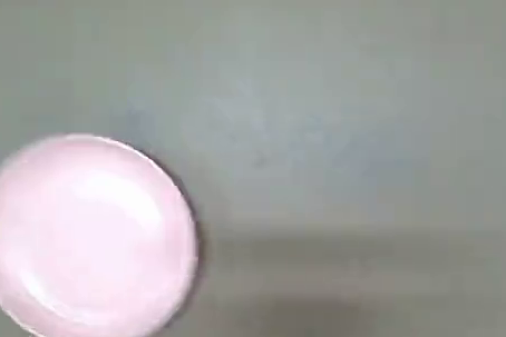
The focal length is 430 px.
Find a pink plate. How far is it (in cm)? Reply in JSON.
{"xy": [88, 248], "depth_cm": 41.0}
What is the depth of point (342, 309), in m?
0.42
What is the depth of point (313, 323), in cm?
42.1
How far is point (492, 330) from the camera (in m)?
0.42
